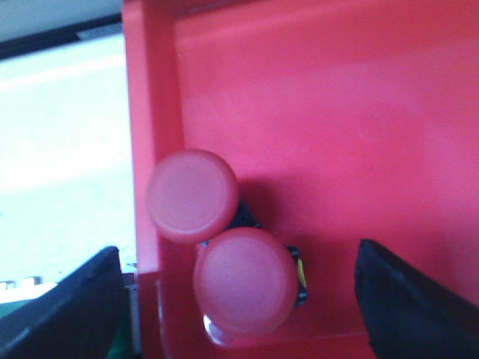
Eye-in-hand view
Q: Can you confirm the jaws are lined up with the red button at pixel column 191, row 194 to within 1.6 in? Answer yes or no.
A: Yes
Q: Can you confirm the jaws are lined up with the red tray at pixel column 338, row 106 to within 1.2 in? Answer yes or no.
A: No
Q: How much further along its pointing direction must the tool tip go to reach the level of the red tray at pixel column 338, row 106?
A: The red tray at pixel column 338, row 106: 13 cm.
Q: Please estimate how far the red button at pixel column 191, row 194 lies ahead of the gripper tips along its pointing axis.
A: 3 cm.
